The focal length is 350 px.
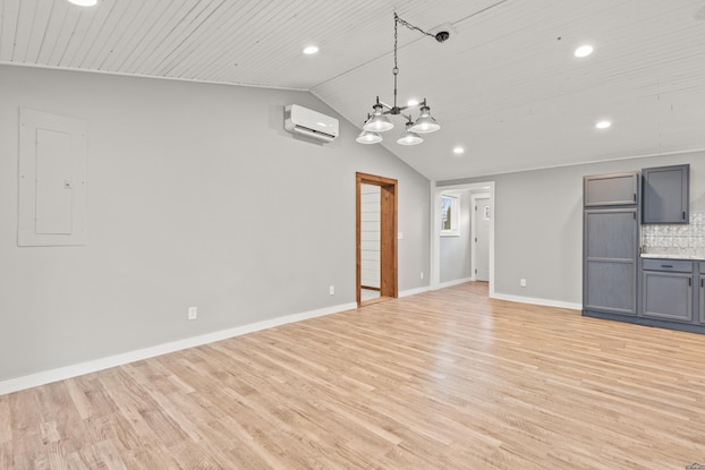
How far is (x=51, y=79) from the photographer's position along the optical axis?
284 cm

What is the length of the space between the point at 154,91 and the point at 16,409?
2837 mm

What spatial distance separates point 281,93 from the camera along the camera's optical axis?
456 centimetres

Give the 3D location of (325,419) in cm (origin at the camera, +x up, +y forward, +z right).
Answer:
(-121, 226, -17)

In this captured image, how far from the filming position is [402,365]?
3.17 meters

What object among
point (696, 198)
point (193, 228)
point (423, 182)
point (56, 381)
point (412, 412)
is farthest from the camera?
point (423, 182)

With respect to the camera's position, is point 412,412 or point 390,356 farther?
point 390,356

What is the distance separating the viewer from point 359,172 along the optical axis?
5.66m

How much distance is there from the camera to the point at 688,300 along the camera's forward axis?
13.9 ft

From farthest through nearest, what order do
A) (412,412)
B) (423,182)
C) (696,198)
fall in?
1. (423,182)
2. (696,198)
3. (412,412)

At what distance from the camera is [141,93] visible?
131 inches

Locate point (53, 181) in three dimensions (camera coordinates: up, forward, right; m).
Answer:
(0.44, 2.85, -2.45)

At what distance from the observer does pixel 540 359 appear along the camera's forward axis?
3.30 meters

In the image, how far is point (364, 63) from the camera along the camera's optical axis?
3880mm

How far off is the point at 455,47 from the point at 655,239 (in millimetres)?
4045

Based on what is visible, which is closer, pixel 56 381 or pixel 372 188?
pixel 56 381

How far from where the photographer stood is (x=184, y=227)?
3.63 metres

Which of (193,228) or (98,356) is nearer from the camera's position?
(98,356)

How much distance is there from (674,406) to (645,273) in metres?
2.73

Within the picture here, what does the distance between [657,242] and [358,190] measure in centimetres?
433

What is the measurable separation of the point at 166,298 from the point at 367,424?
2.44 metres

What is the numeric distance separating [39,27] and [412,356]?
3794mm

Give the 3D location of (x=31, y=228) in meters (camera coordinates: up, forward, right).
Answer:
(0.05, 2.75, -2.55)
